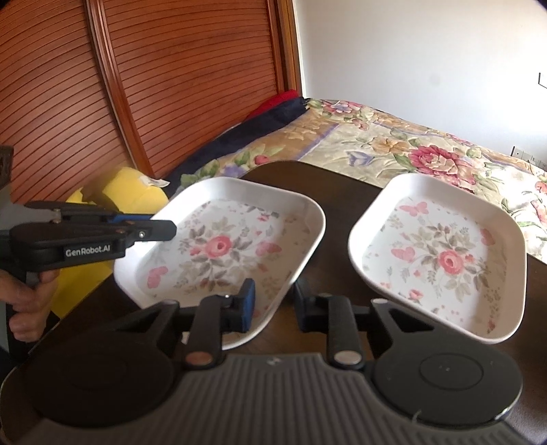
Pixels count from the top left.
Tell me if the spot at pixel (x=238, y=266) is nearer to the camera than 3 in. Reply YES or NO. NO
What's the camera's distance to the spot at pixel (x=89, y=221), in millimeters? 186 mm
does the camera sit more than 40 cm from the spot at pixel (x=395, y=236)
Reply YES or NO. NO
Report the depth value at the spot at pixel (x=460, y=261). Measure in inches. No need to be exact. 6 in
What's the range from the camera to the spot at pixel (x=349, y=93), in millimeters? 1767 mm
